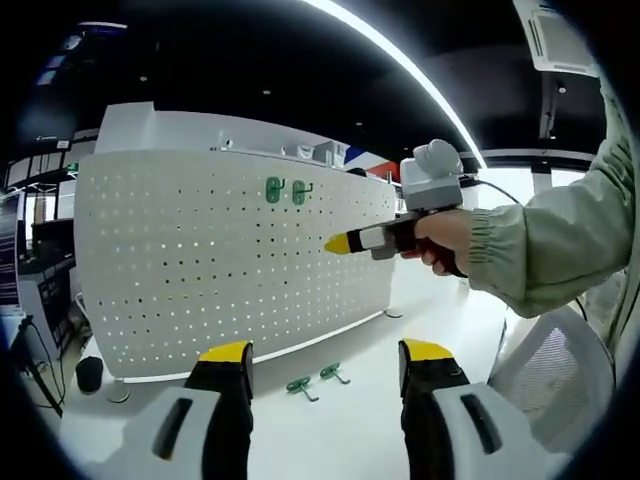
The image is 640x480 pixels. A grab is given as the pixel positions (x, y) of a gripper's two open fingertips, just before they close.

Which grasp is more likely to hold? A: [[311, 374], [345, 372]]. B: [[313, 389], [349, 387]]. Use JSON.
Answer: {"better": "A", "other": "misses"}

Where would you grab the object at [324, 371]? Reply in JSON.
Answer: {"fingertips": [[315, 377], [344, 368]]}

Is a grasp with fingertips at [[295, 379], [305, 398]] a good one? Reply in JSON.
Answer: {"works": true}

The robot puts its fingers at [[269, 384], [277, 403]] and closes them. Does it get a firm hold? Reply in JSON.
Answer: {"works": false, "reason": "misses"}

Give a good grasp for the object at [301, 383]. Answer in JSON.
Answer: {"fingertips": [[287, 379], [310, 398]]}

